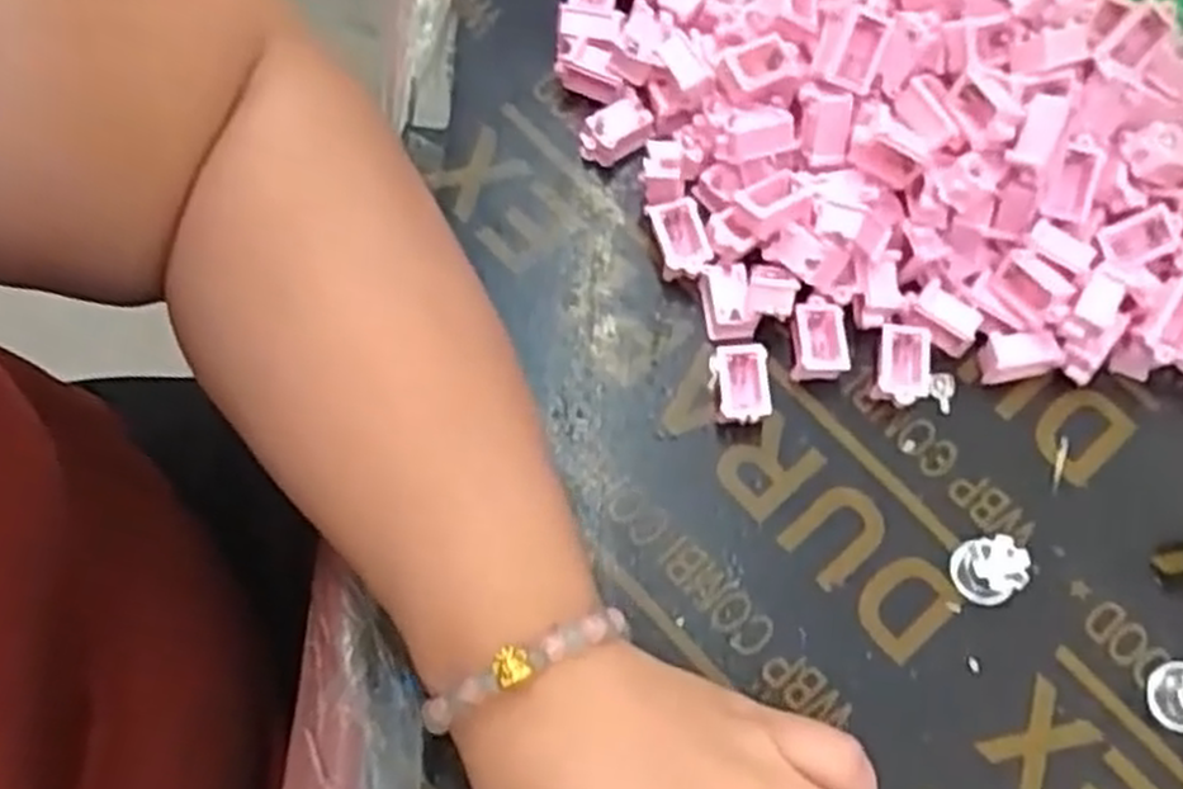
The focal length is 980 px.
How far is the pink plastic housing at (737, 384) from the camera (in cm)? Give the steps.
Edge pixels: (743, 343), (743, 425)
True size ≈ 3.0 cm
Size in the image = 425 − 343 = 82 px
Depth = focal length × true size / size in the image = 980 × 3.0 / 82 = 35.9 cm
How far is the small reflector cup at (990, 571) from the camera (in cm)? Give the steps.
Edge pixels: (947, 569), (1032, 569)
True size ≈ 3.0 cm
Size in the image = 1032 − 947 = 85 px
Depth = focal length × true size / size in the image = 980 × 3.0 / 85 = 34.6 cm
